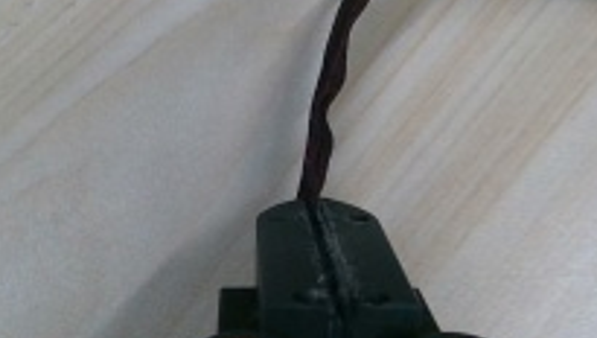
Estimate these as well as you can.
For this image, determine the depth of the dark strap at [336, 83]. A rough figure will do.
129 mm
I want to know how far the point at [406, 176] is from the camera. A rough figure will do.
125 mm
Tell me how far into the scene the point at [423, 56] sits, measured from the camera. A rough figure will do.
132 mm
Checking: how far is the point at [490, 298] from my camera right now? A rough figure will do.
119 mm
